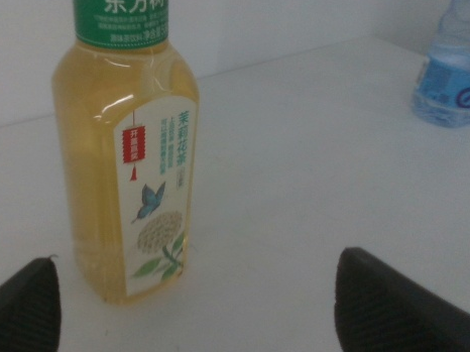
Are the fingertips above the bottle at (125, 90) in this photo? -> No.
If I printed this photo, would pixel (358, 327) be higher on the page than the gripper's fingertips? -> No.
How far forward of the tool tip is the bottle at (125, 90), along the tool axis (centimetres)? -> 8.8 centimetres.
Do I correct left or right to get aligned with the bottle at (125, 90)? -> Left.
